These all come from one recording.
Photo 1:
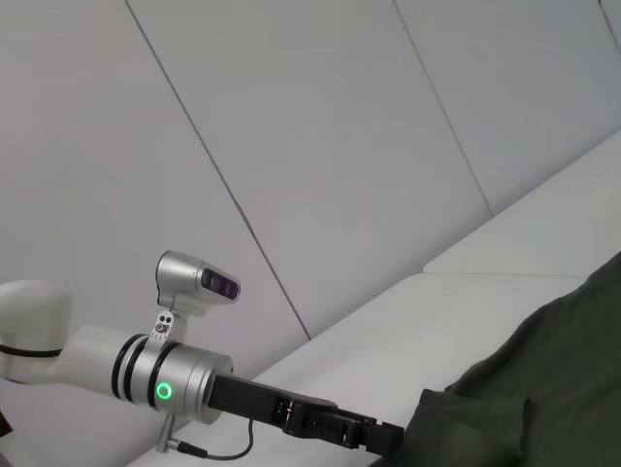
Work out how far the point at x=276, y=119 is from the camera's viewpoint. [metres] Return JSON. {"result_m": 0.893}
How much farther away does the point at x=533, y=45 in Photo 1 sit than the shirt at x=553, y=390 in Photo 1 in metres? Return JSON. {"result_m": 0.597}
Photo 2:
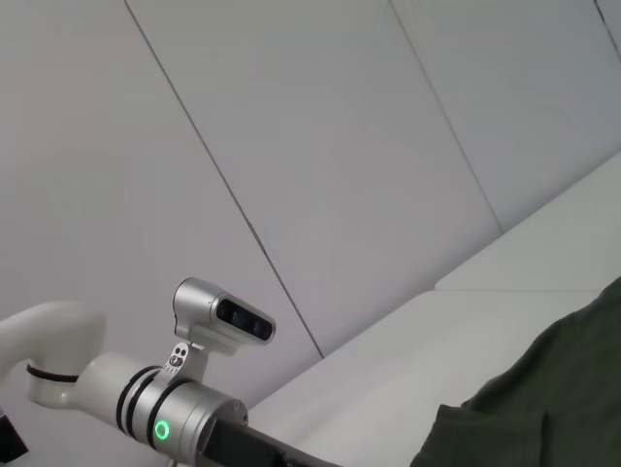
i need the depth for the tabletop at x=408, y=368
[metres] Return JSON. {"result_m": 0.687}
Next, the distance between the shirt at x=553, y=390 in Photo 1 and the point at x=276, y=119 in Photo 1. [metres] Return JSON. {"result_m": 0.585}
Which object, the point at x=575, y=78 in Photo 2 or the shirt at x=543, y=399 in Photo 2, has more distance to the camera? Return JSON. {"result": "point at x=575, y=78 in Photo 2"}
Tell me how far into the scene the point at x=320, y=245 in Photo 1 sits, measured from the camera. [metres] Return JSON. {"result_m": 0.921}
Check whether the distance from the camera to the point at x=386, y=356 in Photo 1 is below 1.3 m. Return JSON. {"result": true}
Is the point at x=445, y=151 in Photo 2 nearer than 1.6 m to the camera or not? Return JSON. {"result": true}
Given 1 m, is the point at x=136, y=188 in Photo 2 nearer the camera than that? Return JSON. {"result": true}
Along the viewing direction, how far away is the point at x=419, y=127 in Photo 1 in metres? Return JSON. {"result_m": 0.976}
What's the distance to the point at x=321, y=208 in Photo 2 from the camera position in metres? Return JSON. {"result_m": 0.922}
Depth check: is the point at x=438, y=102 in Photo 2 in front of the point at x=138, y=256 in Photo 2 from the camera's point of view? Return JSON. {"result": false}
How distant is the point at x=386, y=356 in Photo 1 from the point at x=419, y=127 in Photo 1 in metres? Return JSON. {"result_m": 0.440}
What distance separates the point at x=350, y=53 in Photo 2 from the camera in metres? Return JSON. {"result_m": 0.942}
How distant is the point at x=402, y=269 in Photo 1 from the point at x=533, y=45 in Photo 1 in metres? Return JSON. {"result_m": 0.465}
